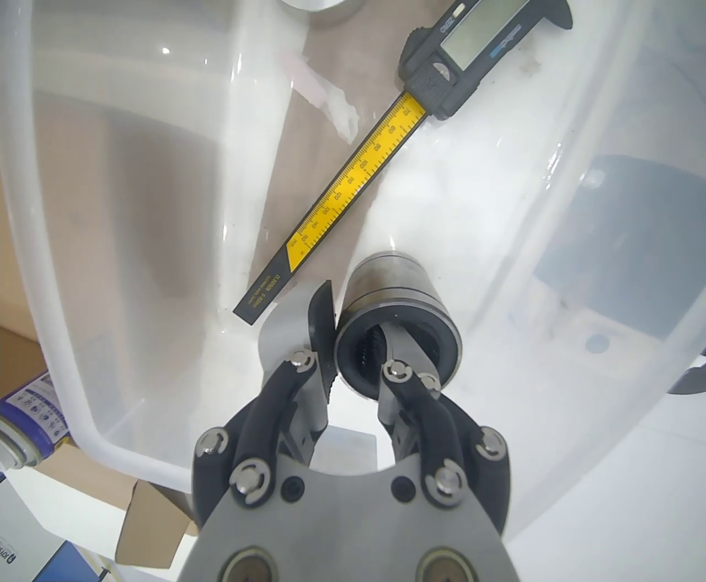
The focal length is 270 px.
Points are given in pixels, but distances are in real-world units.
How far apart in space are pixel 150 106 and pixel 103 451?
0.584 ft

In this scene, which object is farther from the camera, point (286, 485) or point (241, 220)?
point (241, 220)

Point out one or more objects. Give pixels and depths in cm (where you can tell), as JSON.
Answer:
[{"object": "steel bearing sleeve", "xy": [393, 291], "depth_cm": 11.3}, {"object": "yellow-and-black digital caliper", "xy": [353, 182], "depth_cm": 13.5}, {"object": "spray can", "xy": [22, 419]}]

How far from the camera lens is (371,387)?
0.122 m

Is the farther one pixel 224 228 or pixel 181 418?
pixel 181 418

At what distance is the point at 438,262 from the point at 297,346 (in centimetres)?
10.0

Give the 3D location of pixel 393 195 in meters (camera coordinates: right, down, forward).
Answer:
(0.025, -0.059, 0.144)

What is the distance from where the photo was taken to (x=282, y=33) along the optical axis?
0.388 ft

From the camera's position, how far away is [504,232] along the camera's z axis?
14.6 cm

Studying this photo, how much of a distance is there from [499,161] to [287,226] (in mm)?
120

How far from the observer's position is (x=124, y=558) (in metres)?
0.160

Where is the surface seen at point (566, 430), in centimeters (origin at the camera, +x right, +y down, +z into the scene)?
(17.5, 10.2, 20.1)

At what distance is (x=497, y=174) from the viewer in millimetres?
135

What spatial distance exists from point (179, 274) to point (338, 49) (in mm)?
156

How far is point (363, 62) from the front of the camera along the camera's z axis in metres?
0.120

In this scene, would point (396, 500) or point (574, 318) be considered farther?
point (574, 318)

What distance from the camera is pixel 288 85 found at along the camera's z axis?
12.7 cm

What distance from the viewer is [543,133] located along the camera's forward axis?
4.91 inches
